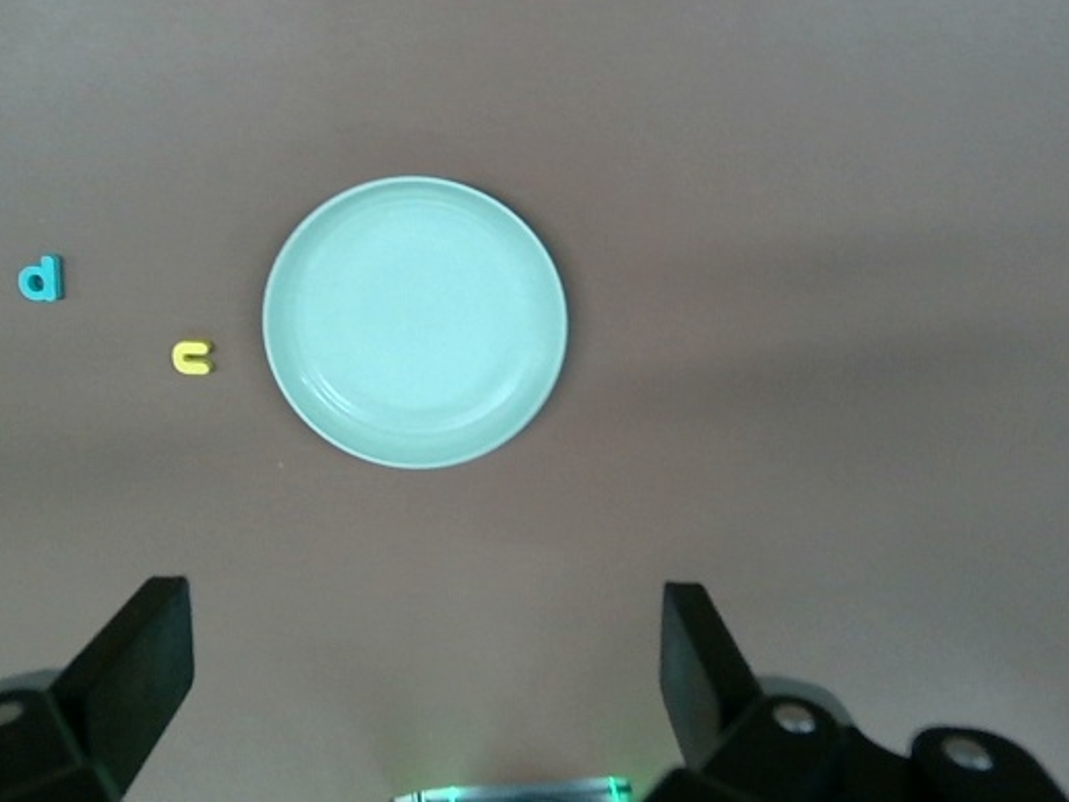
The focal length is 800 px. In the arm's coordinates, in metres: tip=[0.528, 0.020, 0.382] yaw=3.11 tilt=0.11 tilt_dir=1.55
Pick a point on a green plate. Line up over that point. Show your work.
Green plate: at (414, 321)
Going straight down, the gripper lands at: (464, 270)
Error right in the picture ~ -0.034 m
Error up in the picture ~ -0.035 m
Picture right, in the arm's axes = (cos(yaw), sin(yaw)) = (cos(3.11), sin(3.11)) = (-1.000, 0.032)
Picture up, in the arm's axes = (-sin(yaw), cos(yaw)) = (-0.032, -1.000)
Move = error right * picture right + error up * picture up = -0.034 * (-1.000, 0.032) + (-0.035) * (-0.032, -1.000) = (0.035, 0.034) m
New position = tip + move = (0.528, 0.020) + (0.035, 0.034) = (0.563, 0.054) m
Distance to move = sqrt(0.035**2 + 0.034**2) = 0.049 m
Already lined up (within 0.02 m)? 0.049 >= 0.02, so no
